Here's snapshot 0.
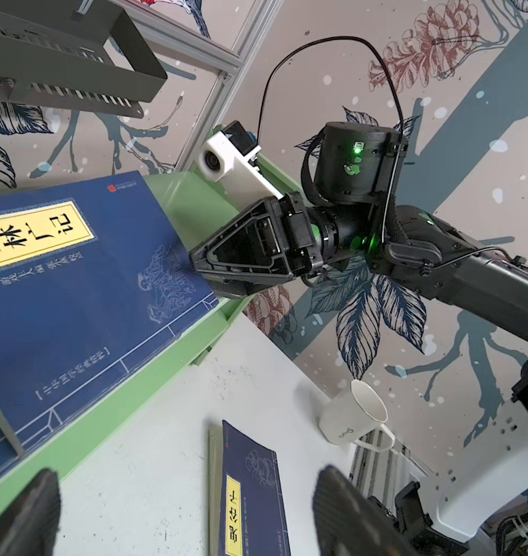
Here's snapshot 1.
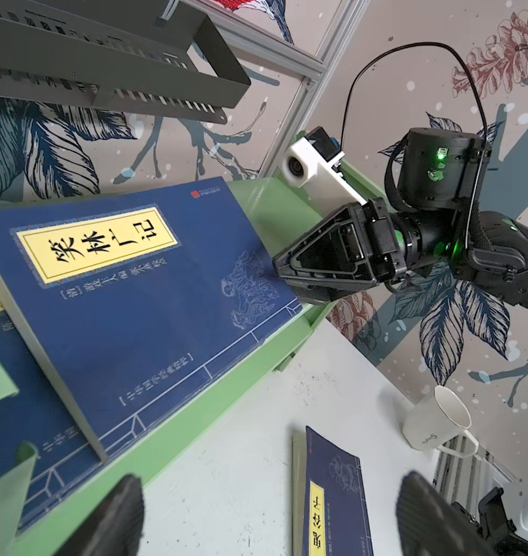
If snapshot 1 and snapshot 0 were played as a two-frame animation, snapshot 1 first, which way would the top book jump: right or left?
left
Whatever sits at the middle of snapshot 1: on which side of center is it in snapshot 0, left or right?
left
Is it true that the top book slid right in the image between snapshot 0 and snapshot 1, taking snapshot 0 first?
yes
